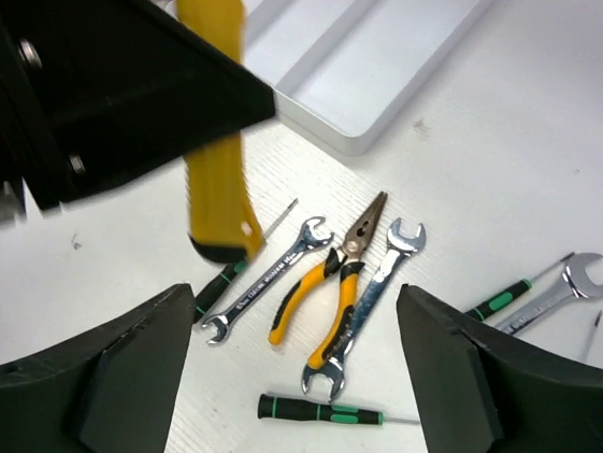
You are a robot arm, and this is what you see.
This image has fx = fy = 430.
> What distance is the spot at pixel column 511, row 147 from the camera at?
0.387 metres
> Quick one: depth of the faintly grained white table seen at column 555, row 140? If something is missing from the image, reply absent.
0.385 metres
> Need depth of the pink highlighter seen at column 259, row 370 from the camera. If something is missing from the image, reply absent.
absent
